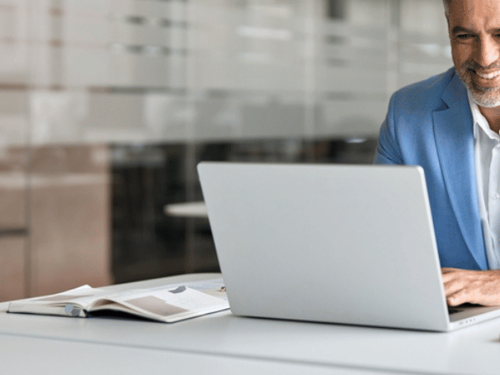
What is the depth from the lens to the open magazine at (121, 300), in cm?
168.3
